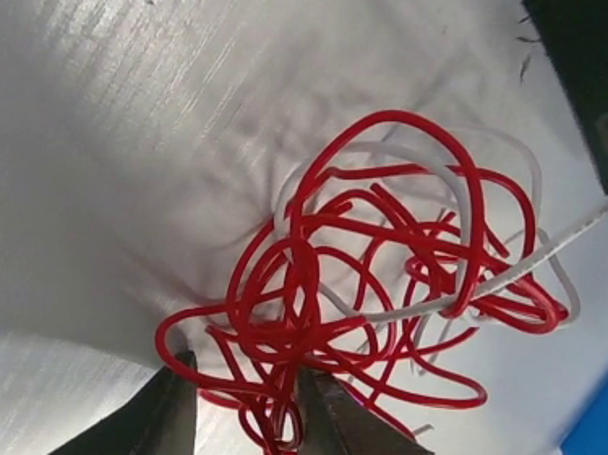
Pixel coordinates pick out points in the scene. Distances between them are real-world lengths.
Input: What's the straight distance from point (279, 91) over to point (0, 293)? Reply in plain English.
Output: From point (279, 91) to point (0, 293) it is 62 millimetres.
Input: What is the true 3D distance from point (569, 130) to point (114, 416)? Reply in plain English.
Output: Point (569, 130) and point (114, 416) sit about 145 millimetres from each other.
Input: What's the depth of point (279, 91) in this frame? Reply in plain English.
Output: Looking through the camera, point (279, 91) is about 119 millimetres away.
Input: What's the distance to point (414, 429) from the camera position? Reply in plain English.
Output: From the viewpoint of this photo, point (414, 429) is 249 millimetres away.
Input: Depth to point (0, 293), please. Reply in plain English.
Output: Looking through the camera, point (0, 293) is about 108 millimetres away.
